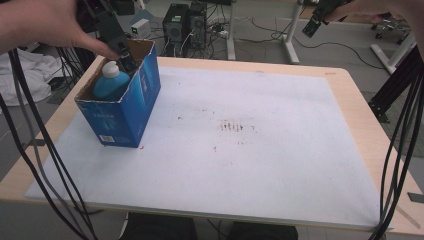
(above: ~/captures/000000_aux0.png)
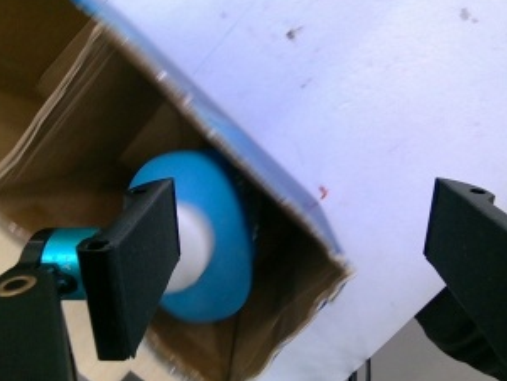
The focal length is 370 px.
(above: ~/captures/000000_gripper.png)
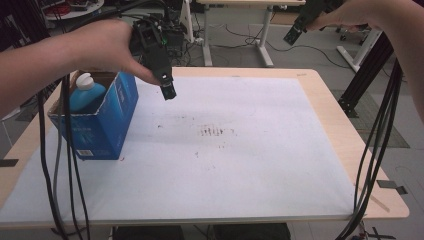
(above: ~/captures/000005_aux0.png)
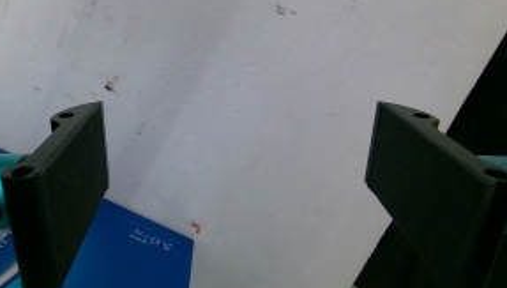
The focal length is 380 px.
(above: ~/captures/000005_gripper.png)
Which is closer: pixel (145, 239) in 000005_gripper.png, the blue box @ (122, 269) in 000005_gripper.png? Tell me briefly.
The nearer one is the blue box @ (122, 269) in 000005_gripper.png.

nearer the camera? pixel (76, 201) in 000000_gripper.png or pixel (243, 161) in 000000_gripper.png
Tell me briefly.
Pixel (243, 161) in 000000_gripper.png is nearer.

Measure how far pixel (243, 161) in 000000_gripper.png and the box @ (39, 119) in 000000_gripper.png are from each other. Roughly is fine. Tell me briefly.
roughly 88 mm

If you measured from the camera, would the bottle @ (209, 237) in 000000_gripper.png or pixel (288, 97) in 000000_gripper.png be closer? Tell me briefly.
The bottle @ (209, 237) in 000000_gripper.png is closer.

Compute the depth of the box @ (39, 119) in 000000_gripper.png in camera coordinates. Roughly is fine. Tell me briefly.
The depth is 159 mm.

